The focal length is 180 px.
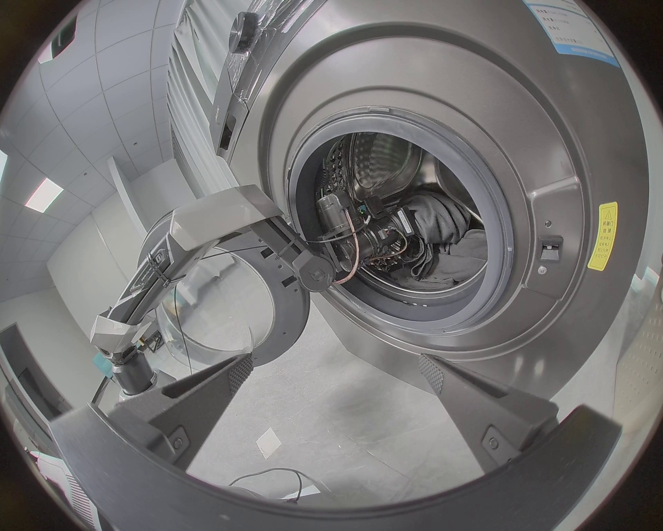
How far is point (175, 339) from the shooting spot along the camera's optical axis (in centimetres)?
37.4

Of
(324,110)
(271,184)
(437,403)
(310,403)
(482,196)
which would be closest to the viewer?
(482,196)

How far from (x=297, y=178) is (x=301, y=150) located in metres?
0.04

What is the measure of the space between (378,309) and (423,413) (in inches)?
13.62

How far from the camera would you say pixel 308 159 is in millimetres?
202

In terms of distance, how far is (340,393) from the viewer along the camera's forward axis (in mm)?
524

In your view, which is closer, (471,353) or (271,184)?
(471,353)

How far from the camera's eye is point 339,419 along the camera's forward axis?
1.462ft

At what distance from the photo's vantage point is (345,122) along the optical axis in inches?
5.54

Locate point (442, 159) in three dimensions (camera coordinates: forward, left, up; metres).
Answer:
(0.111, -0.085, 0.081)

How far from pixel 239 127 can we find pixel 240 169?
108 mm

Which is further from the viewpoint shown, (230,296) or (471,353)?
(230,296)

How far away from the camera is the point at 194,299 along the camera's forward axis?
35.3cm

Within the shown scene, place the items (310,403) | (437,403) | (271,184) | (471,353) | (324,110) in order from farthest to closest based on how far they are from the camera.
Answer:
1. (310,403)
2. (437,403)
3. (271,184)
4. (471,353)
5. (324,110)

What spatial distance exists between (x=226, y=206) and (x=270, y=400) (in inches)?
29.39

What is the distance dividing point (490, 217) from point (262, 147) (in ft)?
1.00

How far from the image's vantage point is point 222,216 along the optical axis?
200 mm

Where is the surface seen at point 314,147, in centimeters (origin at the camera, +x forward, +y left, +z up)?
(18.2, 2.0, 13.5)

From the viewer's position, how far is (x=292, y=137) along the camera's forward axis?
19.9cm

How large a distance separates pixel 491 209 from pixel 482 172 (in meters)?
0.03

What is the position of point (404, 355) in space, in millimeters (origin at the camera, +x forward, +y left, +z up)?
(347, -157, -194)

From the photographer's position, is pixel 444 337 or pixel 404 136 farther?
pixel 444 337

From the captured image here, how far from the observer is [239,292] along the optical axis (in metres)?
0.37
